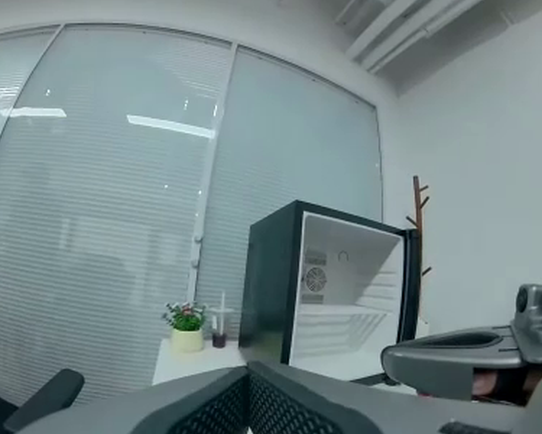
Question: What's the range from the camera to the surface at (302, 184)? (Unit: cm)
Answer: About 114.5 cm

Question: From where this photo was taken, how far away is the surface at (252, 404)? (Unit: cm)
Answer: About 8.1 cm

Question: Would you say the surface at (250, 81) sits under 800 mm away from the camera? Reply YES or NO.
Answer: NO

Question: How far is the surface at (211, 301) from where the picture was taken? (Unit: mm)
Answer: About 855 mm

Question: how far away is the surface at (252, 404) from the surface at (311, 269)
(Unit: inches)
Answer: About 25.9 in

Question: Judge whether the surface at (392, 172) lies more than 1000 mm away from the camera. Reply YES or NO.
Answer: YES

